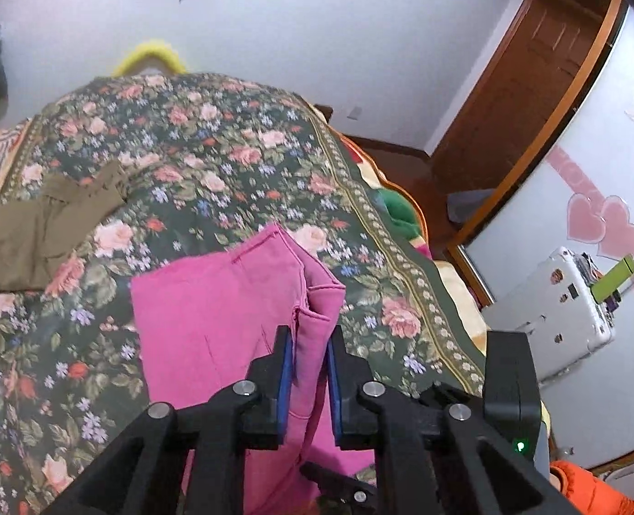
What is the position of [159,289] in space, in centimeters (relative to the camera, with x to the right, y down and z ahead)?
(-15.4, 3.1, 24.3)

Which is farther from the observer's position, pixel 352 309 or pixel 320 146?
pixel 320 146

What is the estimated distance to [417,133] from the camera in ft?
6.749

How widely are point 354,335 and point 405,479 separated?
0.269 metres

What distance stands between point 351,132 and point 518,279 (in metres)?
1.431

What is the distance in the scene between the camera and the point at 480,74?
1.548 m

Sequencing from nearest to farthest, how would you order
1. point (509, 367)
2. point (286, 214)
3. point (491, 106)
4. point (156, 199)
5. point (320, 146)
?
point (509, 367) → point (156, 199) → point (286, 214) → point (320, 146) → point (491, 106)

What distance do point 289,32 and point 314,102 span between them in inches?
19.79

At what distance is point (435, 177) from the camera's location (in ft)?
6.924

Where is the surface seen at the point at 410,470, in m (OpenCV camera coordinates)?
(0.020, 0.045, 0.045)

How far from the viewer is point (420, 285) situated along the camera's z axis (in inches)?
13.96

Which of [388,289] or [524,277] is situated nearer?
[388,289]

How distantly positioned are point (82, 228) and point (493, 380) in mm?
463

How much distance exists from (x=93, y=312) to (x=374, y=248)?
14.29 inches

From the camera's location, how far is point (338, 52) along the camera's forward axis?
1275mm

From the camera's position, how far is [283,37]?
3.617ft

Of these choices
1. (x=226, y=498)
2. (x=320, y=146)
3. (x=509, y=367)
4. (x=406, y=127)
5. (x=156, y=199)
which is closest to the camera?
(x=226, y=498)

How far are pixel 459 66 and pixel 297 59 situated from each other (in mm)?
1275

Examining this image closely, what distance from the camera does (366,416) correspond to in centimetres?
6.8

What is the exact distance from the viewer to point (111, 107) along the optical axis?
1.421 feet

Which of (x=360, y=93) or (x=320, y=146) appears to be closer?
(x=320, y=146)

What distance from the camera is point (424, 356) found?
0.989 ft

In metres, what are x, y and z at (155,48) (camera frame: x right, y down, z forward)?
(-0.743, -0.984, 0.865)
